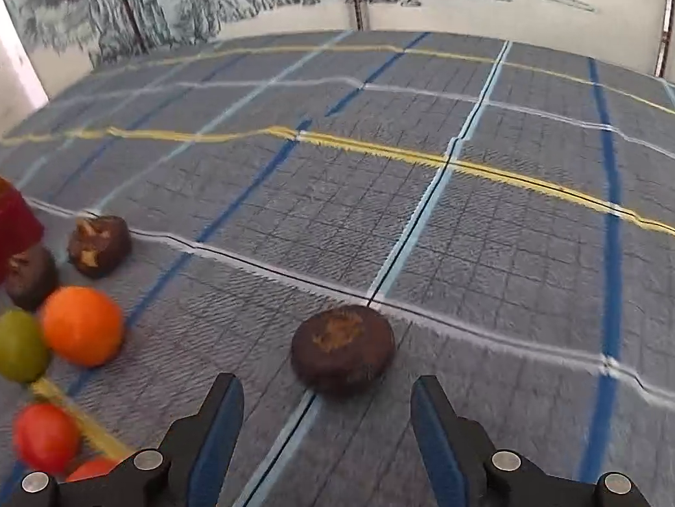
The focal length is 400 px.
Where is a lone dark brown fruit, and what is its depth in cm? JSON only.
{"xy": [342, 348], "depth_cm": 13.3}
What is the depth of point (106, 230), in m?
0.206
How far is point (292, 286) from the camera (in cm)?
18.4
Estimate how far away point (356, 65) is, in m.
0.362
